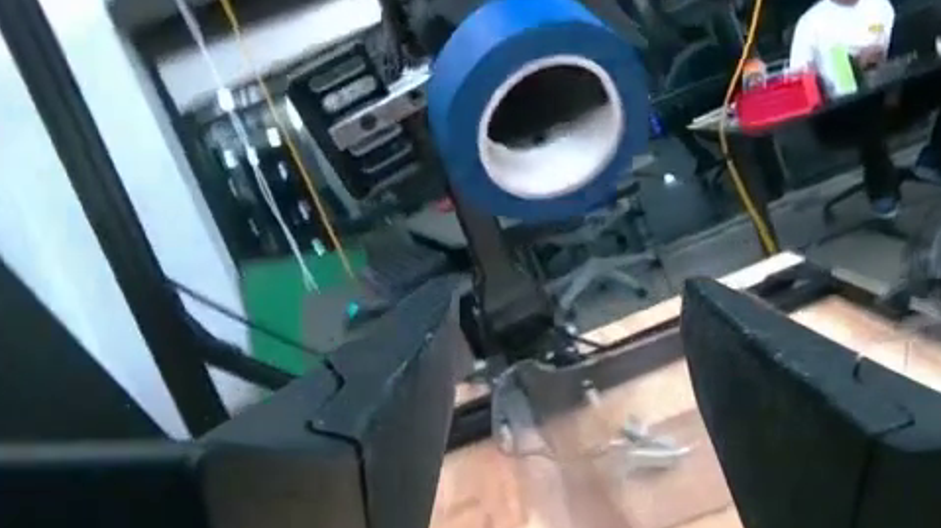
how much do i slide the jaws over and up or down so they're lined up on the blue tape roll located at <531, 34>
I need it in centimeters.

Left by 0.8 centimetres / up by 3.7 centimetres

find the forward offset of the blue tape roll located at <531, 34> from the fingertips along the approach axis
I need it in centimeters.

6.9 centimetres

